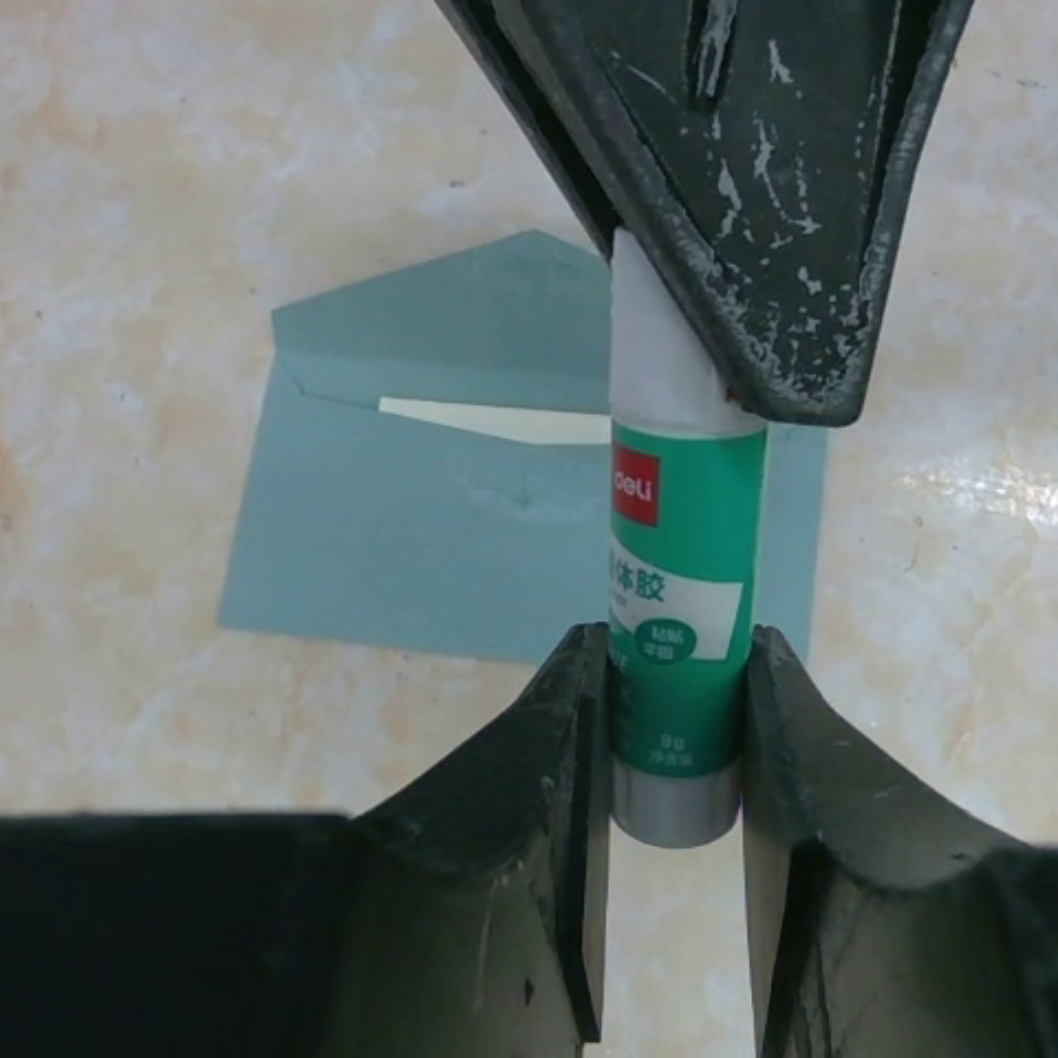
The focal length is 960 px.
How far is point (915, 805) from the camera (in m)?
0.08
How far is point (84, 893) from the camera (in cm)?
3.3
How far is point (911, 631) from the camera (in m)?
0.34
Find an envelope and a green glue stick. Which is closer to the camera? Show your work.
Envelope: at (422, 527), depth ≈ 36.1 cm
Green glue stick: at (688, 439), depth ≈ 10.7 cm
Compare the depths: 10.7 < 36.1
Closer: green glue stick
